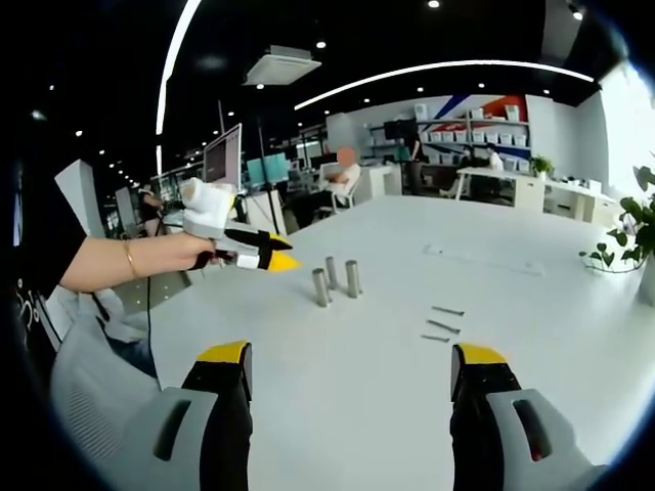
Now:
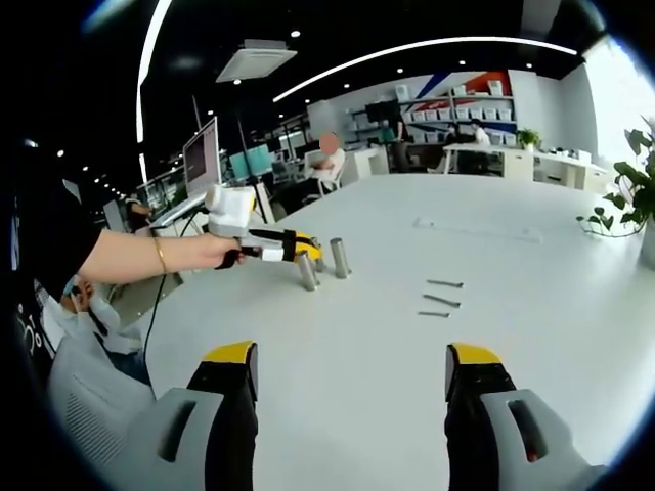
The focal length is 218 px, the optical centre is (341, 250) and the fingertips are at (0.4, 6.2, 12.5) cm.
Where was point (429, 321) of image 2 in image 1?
[431, 345]
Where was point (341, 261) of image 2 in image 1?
[354, 281]
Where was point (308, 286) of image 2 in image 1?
[321, 303]
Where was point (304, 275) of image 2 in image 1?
[318, 292]
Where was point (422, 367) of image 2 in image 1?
[421, 386]
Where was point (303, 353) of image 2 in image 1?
[311, 364]
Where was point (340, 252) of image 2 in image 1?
[354, 273]
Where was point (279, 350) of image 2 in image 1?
[288, 360]
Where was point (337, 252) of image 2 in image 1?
[351, 273]
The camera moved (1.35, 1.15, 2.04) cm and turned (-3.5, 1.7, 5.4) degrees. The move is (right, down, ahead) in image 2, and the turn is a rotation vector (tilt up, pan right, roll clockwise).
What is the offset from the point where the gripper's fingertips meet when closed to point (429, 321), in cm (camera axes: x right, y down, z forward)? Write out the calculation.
Match in image 1: (431, 345)
Lens distortion: too large to triangulate
Depth ≈ 23.3 cm
Right of the camera ≈ 10.4 cm
Down from the camera ≈ 8.4 cm
From the fingertips = (right, down, depth) - fingertips = (10.4, 8.4, 23.3) - (0.4, 6.2, 12.5) = (10.0, 2.2, 10.8) cm
Is that point where the fingertips would close? no
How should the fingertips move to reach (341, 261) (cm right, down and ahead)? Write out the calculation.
Match in image 1: (354, 281)
Lens distortion: small
Without the rotation = (354, 281) rotated by (3.5, -1.7, -5.4) degrees = (350, 266)
Parallax in x = 350 - 341 = 9 px, too small to triangulate
Depth ≈ 33.5 cm
Right of the camera = (x - centre x) × depth / focal length = (341 - 341) × 33.5 / 218 = 0.0 cm
Down from the camera = (y - centre y) × depth / focal length = (261 - 250) × 33.5 / 218 = 1.7 cm
From the fingertips = (right, down, depth) - fingertips = (0.0, 1.7, 33.5) - (0.4, 6.2, 12.5) = (-0.4, -4.5, 21.0) cm
Is that point where the fingertips would close? no
